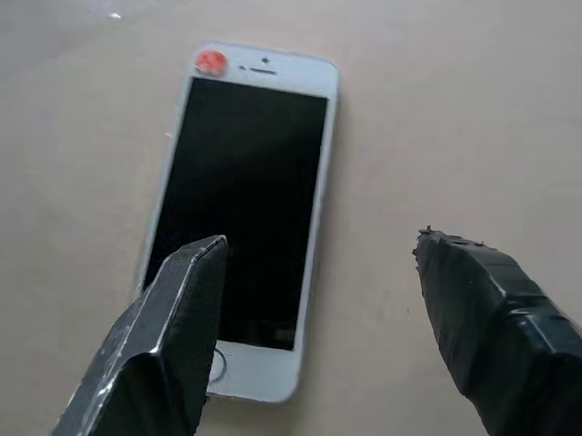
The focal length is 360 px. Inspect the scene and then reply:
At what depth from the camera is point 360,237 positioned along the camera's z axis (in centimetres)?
11.9

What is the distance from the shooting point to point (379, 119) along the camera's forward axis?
13.0cm

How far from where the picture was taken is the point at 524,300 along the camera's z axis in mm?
63

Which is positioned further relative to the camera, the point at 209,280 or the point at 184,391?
the point at 209,280

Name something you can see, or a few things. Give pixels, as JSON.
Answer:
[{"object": "white smartphone", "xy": [245, 208]}]

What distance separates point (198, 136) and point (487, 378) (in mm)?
108

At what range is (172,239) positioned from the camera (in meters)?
0.115

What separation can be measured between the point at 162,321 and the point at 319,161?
0.082 meters

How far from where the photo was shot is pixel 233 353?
10.8cm

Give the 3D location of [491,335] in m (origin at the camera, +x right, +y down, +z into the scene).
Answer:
(0.038, 0.022, 0.065)

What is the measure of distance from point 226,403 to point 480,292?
0.257 feet

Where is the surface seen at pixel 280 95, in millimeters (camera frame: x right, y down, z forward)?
(-2, -44, 130)

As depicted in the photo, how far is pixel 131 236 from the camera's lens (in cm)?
11.8

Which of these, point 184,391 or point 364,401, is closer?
point 184,391

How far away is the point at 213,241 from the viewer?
0.340 ft

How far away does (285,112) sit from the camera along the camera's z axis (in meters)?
0.129

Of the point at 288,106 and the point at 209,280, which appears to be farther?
the point at 288,106

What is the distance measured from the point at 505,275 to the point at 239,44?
0.382ft
